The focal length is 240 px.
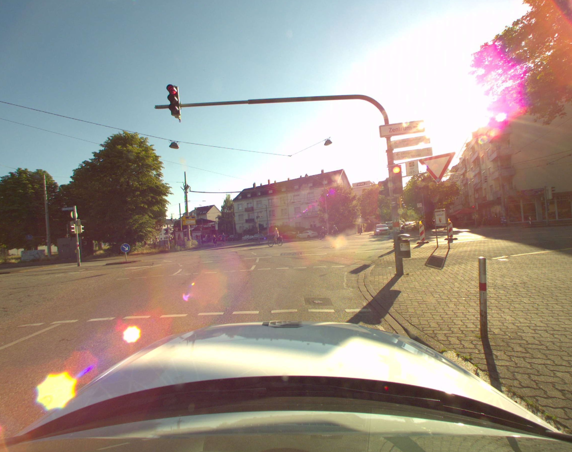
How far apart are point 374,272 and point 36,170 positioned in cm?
5129

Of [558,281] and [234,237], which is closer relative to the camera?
[558,281]

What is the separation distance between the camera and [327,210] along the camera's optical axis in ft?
162

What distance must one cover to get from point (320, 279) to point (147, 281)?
5881 mm

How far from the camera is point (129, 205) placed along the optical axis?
2766 centimetres

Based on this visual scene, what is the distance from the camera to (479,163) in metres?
45.4

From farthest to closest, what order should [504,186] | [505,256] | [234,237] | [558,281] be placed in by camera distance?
[234,237] → [504,186] → [505,256] → [558,281]

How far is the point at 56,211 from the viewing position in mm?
36866

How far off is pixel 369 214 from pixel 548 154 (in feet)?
158

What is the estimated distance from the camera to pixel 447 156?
6424 millimetres

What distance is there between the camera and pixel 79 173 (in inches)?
1032

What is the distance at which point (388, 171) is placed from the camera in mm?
7204

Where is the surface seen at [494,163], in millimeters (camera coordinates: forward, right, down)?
(36233, 30124, -8893)

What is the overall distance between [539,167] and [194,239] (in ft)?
157

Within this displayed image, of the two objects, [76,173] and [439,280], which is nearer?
[439,280]

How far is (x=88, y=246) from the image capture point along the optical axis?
30.3 m

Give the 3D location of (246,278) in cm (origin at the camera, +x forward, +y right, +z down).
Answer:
(769, -127, 166)

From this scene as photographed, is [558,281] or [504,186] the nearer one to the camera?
[558,281]

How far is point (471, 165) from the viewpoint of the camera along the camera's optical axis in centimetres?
5161

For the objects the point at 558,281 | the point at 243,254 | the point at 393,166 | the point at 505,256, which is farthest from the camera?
the point at 243,254

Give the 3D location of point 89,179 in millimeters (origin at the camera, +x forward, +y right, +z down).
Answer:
(27694, -22997, -5340)

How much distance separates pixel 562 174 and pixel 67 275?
49.5m

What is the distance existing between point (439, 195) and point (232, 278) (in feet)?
128
